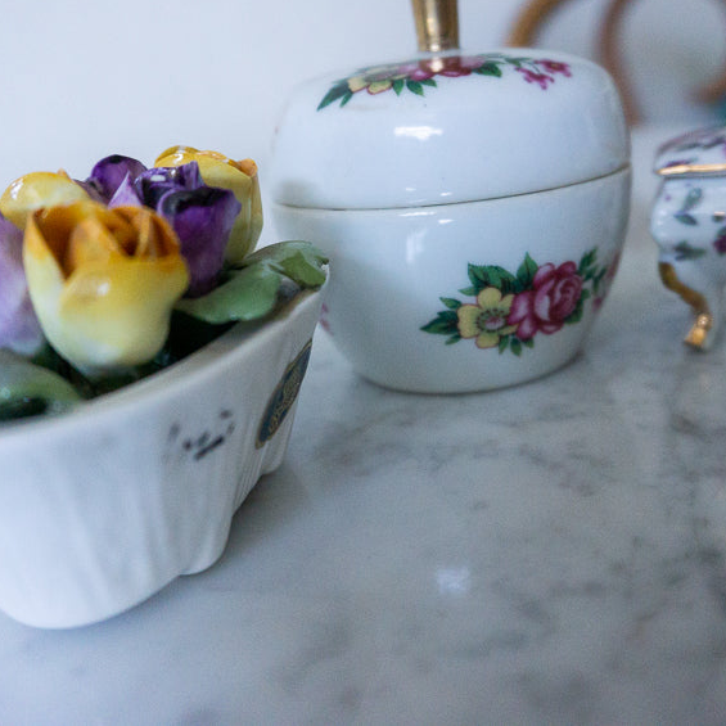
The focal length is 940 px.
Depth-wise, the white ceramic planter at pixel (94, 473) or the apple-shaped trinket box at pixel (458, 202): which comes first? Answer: the white ceramic planter
